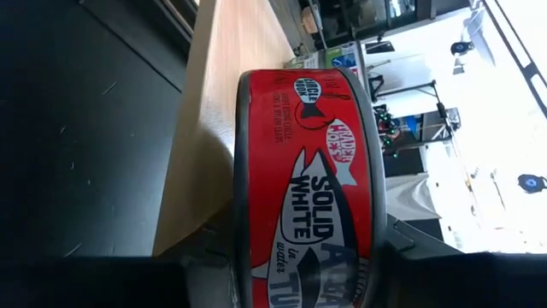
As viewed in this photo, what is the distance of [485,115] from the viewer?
3.759 metres

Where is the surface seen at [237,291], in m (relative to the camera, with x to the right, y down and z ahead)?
(-0.009, 0.036, 0.071)

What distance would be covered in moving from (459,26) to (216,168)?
4.781 metres

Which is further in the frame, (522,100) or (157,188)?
(522,100)

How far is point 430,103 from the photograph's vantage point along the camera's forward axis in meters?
3.923

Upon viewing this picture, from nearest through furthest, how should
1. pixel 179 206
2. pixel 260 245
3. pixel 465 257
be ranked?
pixel 465 257
pixel 260 245
pixel 179 206

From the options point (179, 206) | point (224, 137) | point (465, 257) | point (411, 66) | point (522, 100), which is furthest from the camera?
point (411, 66)

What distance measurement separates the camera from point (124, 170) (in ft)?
0.813

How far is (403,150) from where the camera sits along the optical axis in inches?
183.88

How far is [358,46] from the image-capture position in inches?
8.74

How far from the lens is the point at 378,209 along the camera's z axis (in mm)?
67

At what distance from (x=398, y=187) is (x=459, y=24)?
8.224ft

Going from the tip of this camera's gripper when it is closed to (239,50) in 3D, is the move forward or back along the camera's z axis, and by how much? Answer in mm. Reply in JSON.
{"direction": "forward", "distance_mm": 58}

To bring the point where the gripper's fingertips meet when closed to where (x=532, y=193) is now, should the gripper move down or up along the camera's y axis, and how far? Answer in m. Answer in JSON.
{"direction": "down", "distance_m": 0.520}

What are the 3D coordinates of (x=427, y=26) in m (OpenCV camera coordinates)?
(2.194, -1.747, 3.887)

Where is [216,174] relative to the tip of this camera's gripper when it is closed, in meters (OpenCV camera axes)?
(-0.035, -0.008, 0.013)

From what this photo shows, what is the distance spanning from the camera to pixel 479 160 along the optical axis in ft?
13.096

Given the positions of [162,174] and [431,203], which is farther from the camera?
[431,203]

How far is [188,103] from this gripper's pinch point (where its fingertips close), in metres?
0.063

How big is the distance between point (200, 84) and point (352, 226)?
0.302 ft

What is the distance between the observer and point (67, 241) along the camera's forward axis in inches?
7.64

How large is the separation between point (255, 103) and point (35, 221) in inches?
7.46

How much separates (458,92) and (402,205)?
73.01 inches

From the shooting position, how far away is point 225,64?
0.486ft

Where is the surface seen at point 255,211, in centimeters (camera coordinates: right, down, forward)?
(-0.4, 1.5, 6.7)

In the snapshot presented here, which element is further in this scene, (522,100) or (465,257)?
(522,100)

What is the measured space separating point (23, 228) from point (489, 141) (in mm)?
4805
